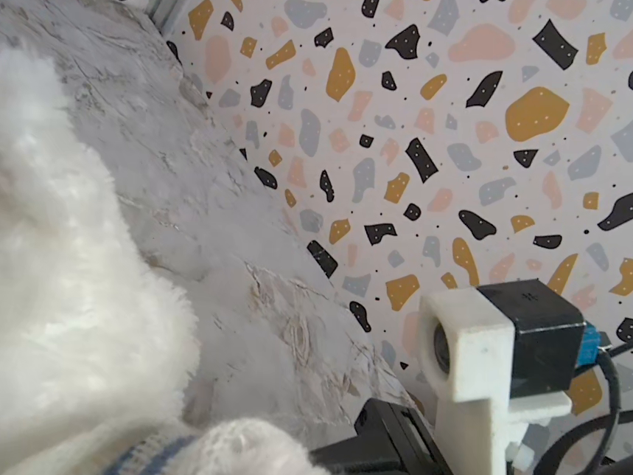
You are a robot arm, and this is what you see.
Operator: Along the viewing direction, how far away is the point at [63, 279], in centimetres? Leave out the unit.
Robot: 13
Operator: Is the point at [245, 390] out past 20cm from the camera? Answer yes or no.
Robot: yes
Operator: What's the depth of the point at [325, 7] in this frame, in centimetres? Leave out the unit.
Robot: 74
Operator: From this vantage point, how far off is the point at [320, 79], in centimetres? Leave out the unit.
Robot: 75
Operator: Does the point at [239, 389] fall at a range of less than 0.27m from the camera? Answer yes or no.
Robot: no
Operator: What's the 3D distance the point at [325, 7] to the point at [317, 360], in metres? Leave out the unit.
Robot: 0.46
